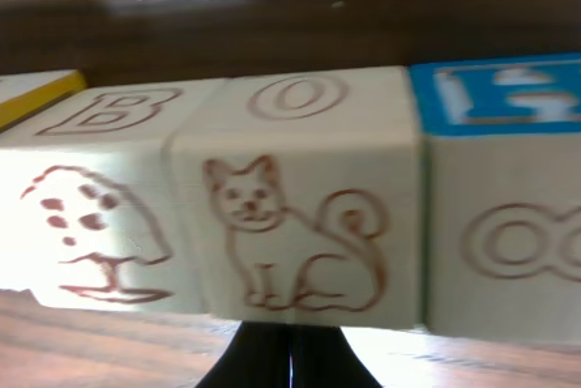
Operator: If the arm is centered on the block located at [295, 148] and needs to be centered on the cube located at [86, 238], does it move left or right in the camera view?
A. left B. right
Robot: A.
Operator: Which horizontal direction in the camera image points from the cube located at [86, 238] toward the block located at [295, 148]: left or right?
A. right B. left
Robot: A.
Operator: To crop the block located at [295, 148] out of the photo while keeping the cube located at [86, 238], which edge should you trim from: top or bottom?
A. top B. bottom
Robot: A.
